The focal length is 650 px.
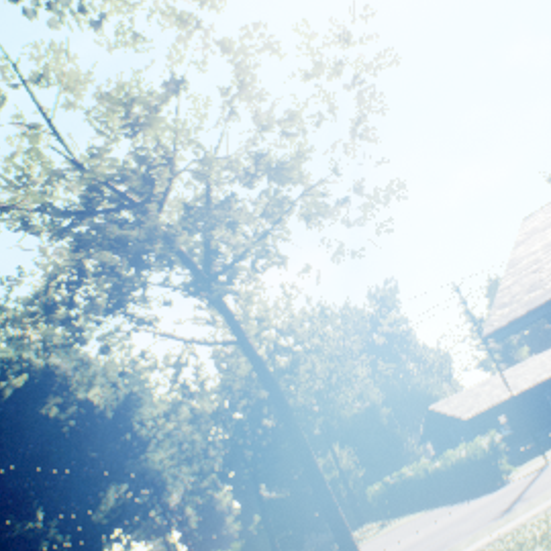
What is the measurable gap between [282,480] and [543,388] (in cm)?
2972

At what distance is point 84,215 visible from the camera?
20.0m

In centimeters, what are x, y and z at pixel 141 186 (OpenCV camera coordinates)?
(-343, -252, 1877)

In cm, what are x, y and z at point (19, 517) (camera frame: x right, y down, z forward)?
(-1903, 1857, 5718)

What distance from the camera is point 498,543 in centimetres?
2105

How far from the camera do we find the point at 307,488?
69.1 m

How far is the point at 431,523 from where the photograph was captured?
3711 cm

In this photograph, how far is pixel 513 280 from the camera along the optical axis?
331 inches

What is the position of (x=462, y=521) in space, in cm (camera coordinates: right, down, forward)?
(925, 1178, 3123)

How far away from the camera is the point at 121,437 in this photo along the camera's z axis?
238 ft

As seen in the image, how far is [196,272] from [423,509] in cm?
3565

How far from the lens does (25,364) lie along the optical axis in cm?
6869

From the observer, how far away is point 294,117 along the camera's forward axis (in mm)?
20819

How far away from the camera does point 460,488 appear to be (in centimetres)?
4365
